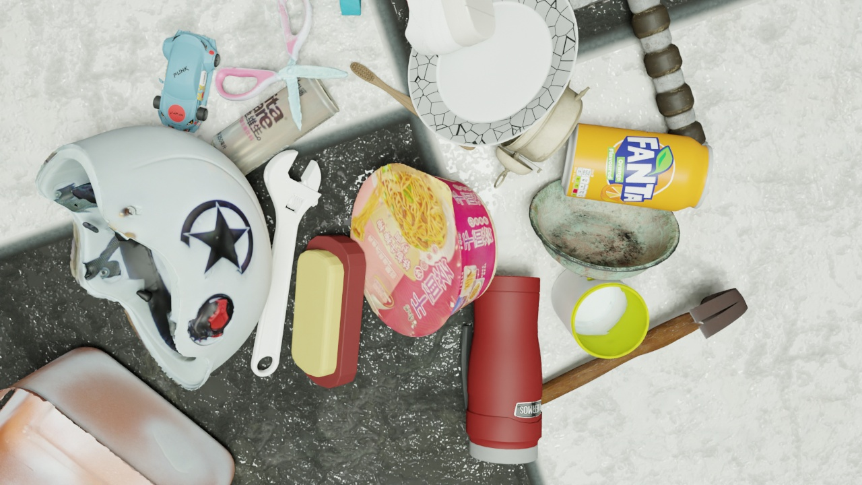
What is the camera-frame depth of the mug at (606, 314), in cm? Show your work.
Edges: (555, 310), (648, 310)
Physical span parallel to the image plane ≈ 10.5 cm
Span in the image = 648 − 555 = 93 px
Focal length ≈ 620 px
Depth = focal length × physical span ÷ span in the image = 620 × 10.5 ÷ 93 = 70.0 cm
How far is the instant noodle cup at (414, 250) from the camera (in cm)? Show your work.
Edges: (409, 166), (409, 336)
Physical span parallel to the image plane ≈ 18.0 cm
Span in the image = 336 − 166 = 170 px
Depth = focal length × physical span ÷ span in the image = 620 × 18.0 ÷ 170 = 65.6 cm
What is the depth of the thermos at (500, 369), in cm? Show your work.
Edges: (504, 276), (504, 464)
Physical span parallel to the image plane ≈ 21.4 cm
Span in the image = 464 − 276 = 188 px
Depth = focal length × physical span ÷ span in the image = 620 × 21.4 ÷ 188 = 70.6 cm
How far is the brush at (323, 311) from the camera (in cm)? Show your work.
Edges: (334, 235), (321, 386)
Physical span parallel to the image plane ≈ 17.1 cm
Span in the image = √((334 − 321)² + (386 − 235)²) = 152 px
Depth = focal length × physical span ÷ span in the image = 620 × 17.1 ÷ 152 = 69.8 cm
